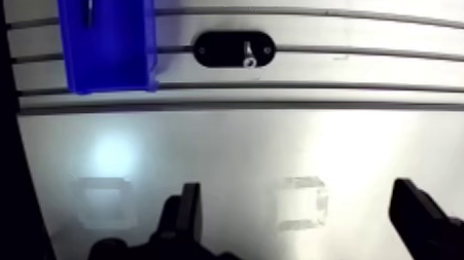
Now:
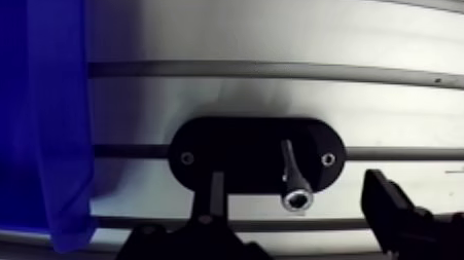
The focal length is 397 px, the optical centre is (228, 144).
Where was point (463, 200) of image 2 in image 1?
[348, 75]
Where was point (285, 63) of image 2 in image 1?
[246, 7]
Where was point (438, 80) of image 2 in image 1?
[327, 12]
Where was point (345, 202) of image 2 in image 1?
[279, 73]
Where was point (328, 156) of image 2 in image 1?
[267, 48]
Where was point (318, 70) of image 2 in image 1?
[262, 9]
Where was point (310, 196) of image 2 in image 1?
[255, 62]
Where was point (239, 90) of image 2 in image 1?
[225, 20]
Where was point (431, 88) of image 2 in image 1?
[323, 16]
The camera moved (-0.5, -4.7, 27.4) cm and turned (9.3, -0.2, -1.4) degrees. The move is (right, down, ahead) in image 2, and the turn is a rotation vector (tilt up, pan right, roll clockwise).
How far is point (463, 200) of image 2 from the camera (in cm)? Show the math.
Match in image 1: (348, 75)
Lens distortion: too large to triangulate
Depth ≈ 25.0 cm
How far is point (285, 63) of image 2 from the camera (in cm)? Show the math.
Match in image 1: (246, 7)
Lens distortion: too large to triangulate
Depth ≈ 22.3 cm
